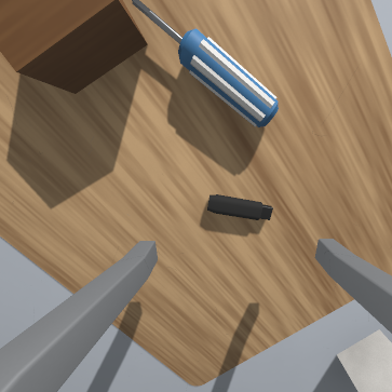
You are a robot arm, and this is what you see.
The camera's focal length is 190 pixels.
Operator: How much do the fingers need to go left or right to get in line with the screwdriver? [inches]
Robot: Left by 0.4 inches.
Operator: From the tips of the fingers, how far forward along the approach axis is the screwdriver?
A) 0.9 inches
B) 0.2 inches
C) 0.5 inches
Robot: A)
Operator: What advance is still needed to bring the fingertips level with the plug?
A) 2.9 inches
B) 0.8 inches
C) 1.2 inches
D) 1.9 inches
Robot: C)
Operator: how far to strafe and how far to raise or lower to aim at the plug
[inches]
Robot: Right by 0.1 inches, up by 0.7 inches.
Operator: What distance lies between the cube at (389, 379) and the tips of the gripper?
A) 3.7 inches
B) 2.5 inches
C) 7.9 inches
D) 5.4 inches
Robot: C)
